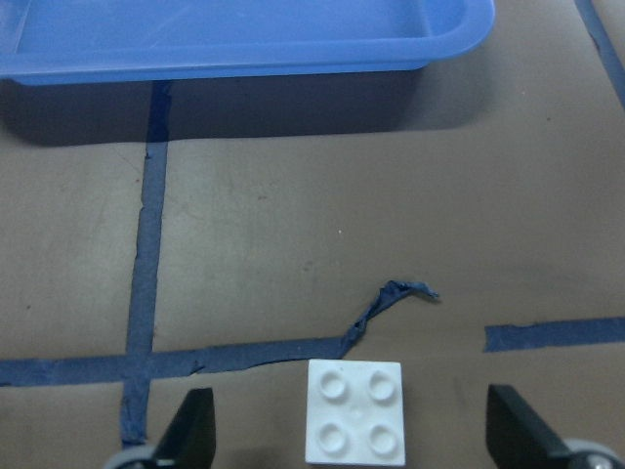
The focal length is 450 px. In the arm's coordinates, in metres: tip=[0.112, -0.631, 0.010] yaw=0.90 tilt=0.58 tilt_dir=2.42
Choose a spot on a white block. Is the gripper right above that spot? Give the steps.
White block: at (354, 414)
Where the gripper would land: (349, 401)
Error right in the image ≈ 0.000 m
Error up in the image ≈ -0.005 m
Image right, in the arm's axes = (cos(yaw), sin(yaw)) = (cos(0.90), sin(0.90)) = (0.622, 0.783)
Image up, in the arm's axes = (-sin(yaw), cos(yaw)) = (-0.783, 0.622)
Move = error right × image right + error up × image up = 0.000 × (0.622, 0.783) + (-0.005) × (-0.783, 0.622) = (0.004, -0.003) m
New position = tip + move = (0.112, -0.631) + (0.004, -0.003) = (0.116, -0.634) m
Length of the move = √(0.004² + (-0.003)²) = 0.005 m
Lined up (within 0.02 m)? 0.005 < 0.02, so yes
